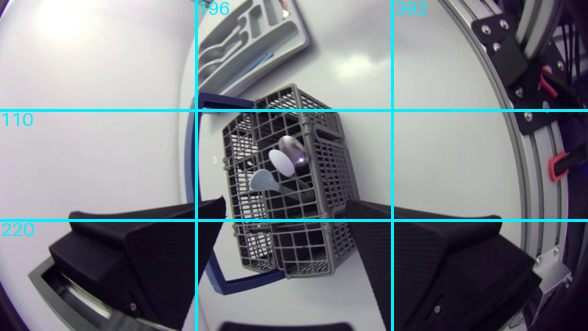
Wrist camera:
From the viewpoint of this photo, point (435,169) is 0.223 m away.
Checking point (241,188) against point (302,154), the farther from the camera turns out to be point (241,188).
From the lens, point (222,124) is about 0.533 m away.
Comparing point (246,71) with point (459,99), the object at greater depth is point (246,71).
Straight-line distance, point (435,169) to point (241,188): 0.264 m.
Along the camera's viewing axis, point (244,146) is 0.284 m out.
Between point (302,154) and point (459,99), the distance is 0.231 m.
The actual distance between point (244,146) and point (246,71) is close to 0.277 m.
